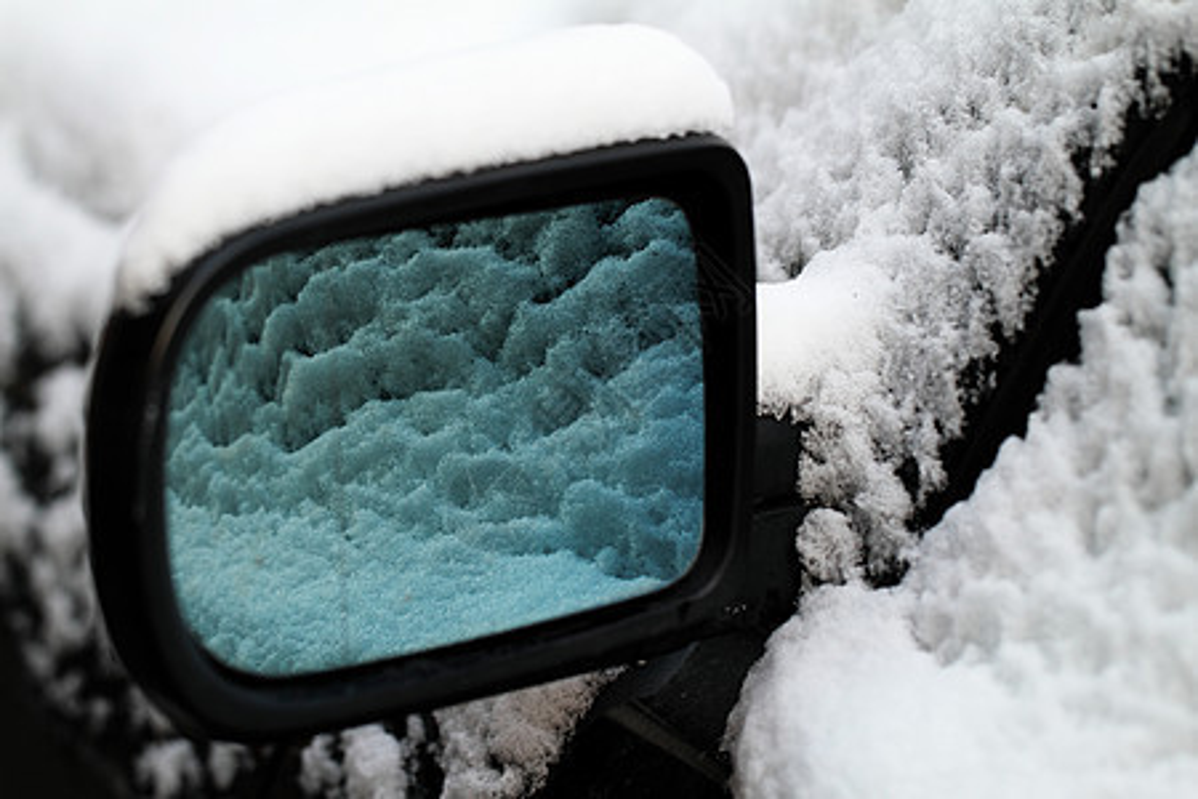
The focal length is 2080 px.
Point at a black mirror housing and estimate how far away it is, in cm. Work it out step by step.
Position in the image: (469, 659)
Opposite edges: (107, 611), (752, 296)
Size in pixels = √((752 - 107)² + (611 - 296)²) = 718 px
True size ≈ 20.4 cm
Depth = focal length · true size / size in pixels = 2080 · 20.4 / 718 = 59.1 cm
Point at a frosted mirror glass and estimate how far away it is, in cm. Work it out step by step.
Position in the image: (437, 435)
Opposite edges: (171, 547), (698, 323)
Size in pixels = √((698 - 171)² + (547 - 323)²) = 573 px
True size ≈ 17.7 cm
Depth = focal length · true size / size in pixels = 2080 · 17.7 / 573 = 64.3 cm
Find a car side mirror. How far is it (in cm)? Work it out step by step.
Position in the image: (427, 398)
Opposite edges: (118, 648), (736, 158)
Size in pixels = √((736 - 118)² + (648 - 158)²) = 789 px
True size ≈ 23.8 cm
Depth = focal length · true size / size in pixels = 2080 · 23.8 / 789 = 62.7 cm
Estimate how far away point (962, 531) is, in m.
0.66
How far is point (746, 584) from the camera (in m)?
0.68
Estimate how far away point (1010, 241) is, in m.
0.66
